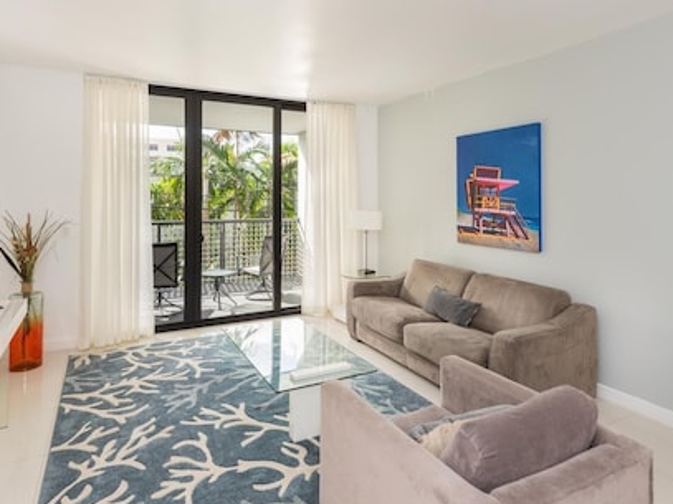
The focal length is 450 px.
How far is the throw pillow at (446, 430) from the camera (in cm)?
154.0
